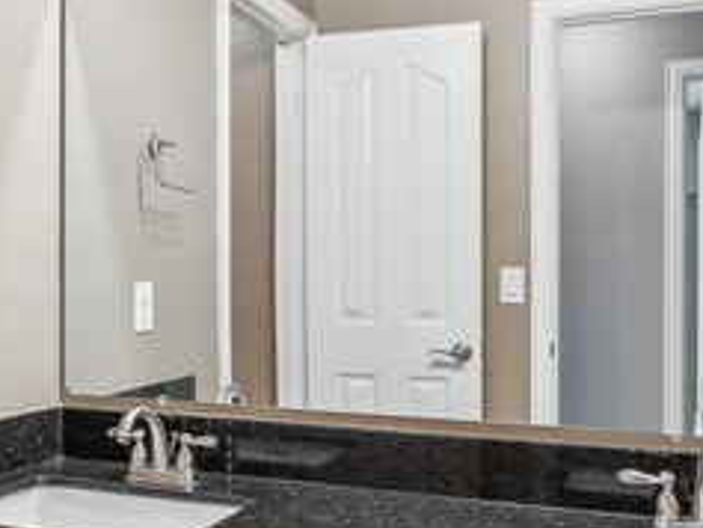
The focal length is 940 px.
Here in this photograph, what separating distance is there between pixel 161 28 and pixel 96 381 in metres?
0.72

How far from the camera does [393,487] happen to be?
1656 millimetres

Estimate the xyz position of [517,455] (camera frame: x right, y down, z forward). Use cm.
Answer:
(27, 32, 157)

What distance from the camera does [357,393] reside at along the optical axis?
171 cm

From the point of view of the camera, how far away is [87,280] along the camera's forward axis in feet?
6.23

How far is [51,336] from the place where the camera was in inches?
74.1

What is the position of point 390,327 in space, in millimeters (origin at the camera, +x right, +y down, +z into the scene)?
(67, 115, 1694)

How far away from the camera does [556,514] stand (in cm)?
151

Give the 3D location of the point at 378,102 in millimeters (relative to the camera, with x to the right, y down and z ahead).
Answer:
(45, -290, 1694)

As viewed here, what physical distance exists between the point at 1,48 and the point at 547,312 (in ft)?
3.67

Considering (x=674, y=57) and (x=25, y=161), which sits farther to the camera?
(x=25, y=161)

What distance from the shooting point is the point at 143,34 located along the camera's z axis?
6.18ft

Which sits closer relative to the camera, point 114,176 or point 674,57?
point 674,57

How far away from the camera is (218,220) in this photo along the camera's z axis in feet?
5.96

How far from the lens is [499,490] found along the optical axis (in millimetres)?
1582

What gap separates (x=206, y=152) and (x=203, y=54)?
0.19m

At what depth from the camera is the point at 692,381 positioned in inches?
59.6

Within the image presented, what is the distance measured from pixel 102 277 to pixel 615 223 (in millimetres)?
1002

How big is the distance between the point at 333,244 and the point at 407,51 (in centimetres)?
37

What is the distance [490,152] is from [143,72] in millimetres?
737

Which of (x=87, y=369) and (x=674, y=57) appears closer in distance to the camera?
(x=674, y=57)
